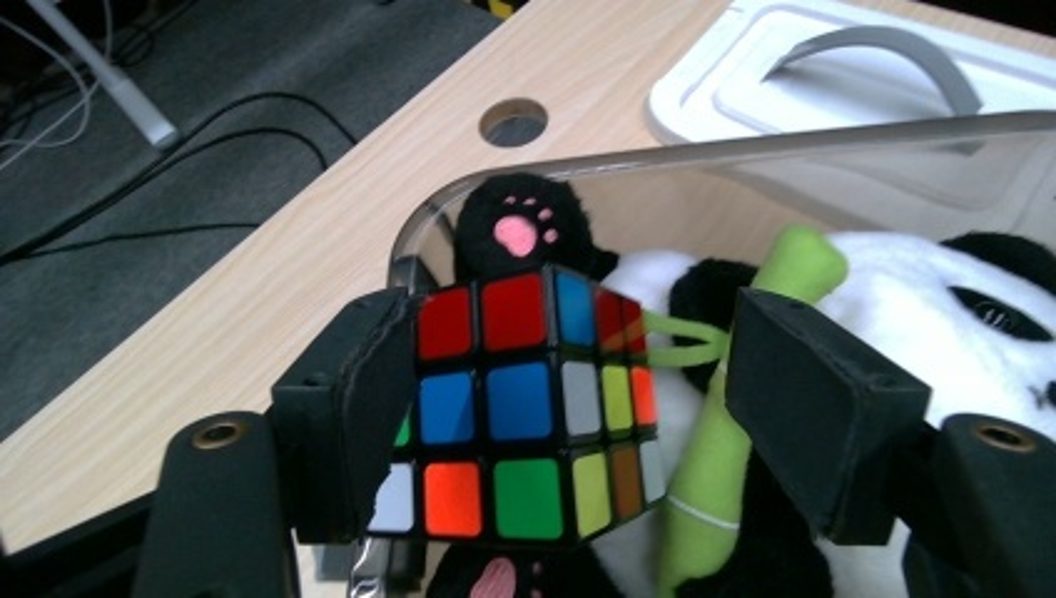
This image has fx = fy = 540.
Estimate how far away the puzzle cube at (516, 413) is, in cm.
11.0
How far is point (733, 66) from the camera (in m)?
0.374
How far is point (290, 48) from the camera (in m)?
1.587
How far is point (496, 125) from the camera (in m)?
0.391
